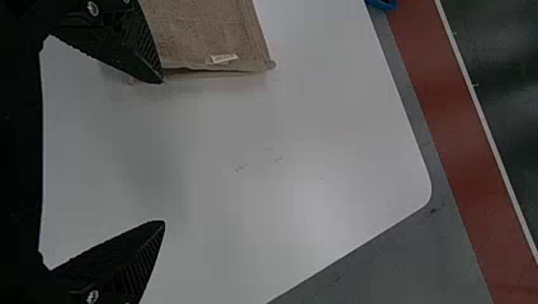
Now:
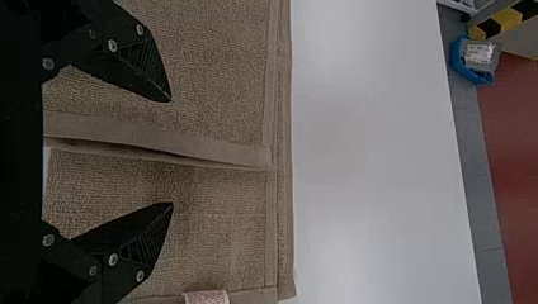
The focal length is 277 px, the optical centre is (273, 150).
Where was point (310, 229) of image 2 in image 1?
[275, 40]
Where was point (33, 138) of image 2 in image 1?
on the gripper
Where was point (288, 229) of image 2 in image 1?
[261, 36]
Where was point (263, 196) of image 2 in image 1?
[239, 14]
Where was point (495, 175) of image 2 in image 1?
[417, 84]
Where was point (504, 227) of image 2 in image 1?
[432, 124]
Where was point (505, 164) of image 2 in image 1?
[422, 74]
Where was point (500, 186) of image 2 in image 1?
[422, 93]
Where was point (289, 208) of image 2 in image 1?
[258, 24]
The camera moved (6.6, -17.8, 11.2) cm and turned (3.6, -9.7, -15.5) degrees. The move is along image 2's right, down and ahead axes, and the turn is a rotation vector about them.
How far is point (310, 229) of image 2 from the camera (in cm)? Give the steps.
In image 1: (275, 40)
Lens distortion: small
With the camera's turn undone = (275, 40) rotated by (-3.6, 9.7, 15.5) degrees = (349, 68)
Disparity in y = 68 - 229 = -161 px
Pixels from centre = 68 - 150 = -82 px
Depth = (focal length × move down - pixels from centre × move ahead) / disparity = (277 × (-17.8) - (-82) × 11.2) / (-161) = (-4930.6 - (-918.4)) / (-161) = -4012.2 / (-161) = 24.9 cm
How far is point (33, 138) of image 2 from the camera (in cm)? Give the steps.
In image 1: it moves with the camera, so can't triangulate
Depth ≈ 9.4 cm
